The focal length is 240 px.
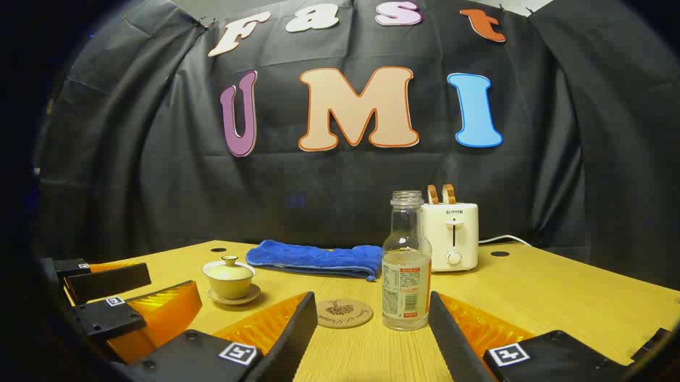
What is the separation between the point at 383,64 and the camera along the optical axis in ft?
2.271

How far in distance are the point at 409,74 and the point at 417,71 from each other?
3.7 centimetres

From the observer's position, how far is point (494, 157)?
0.611 meters

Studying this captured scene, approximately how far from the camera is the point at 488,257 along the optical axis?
514 millimetres

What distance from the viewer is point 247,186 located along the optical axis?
792mm

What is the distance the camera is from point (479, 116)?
0.622 meters

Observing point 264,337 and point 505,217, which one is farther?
point 505,217

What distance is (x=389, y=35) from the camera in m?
0.700

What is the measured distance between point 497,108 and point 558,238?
59.0 cm

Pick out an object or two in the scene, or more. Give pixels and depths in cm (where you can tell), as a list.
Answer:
- table (565,299)
- water bottle (406,263)
- coaster (344,312): 30.7 cm

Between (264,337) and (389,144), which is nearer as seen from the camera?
(264,337)

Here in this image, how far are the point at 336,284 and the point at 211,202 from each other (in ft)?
2.006

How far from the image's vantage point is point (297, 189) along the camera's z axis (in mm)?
759

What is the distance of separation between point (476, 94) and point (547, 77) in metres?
0.389

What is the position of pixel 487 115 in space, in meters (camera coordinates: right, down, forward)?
(0.475, -0.294, 0.616)

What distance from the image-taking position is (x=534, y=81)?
0.559 m

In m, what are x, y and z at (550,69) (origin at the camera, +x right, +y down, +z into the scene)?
(0.826, -0.597, 0.523)
